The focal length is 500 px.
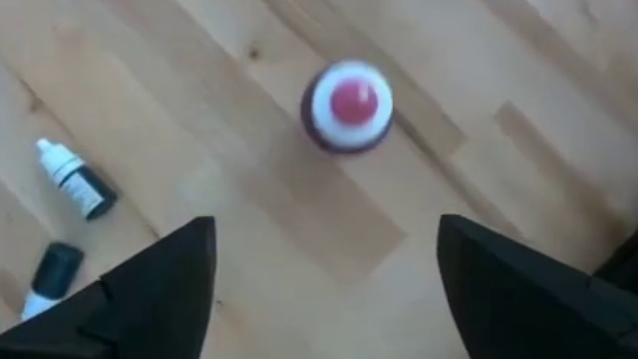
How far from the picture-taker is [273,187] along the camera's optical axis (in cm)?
26.0

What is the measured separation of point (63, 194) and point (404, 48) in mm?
194

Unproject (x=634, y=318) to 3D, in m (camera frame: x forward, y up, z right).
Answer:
(0.066, -0.018, 0.040)

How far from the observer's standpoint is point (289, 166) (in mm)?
260

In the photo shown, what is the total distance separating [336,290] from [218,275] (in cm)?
6.2

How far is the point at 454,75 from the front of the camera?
259mm

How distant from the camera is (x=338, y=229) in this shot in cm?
26.1

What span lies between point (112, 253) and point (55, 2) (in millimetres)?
137

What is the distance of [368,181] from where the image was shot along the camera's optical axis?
261mm

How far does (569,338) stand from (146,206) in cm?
22.7

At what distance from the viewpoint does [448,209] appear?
0.262 meters

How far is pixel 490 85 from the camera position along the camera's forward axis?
260 millimetres

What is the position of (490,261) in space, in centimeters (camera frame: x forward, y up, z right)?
(8.7, -1.4, 2.9)

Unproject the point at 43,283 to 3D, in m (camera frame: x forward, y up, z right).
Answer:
(0.244, -0.052, -0.138)

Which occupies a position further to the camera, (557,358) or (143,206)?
(143,206)

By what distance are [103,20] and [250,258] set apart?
0.483ft

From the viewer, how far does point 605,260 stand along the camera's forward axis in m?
0.263

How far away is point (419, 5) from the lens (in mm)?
258

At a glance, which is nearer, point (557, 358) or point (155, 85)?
point (557, 358)

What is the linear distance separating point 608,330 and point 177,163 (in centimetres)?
22.5

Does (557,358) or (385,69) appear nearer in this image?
(557,358)
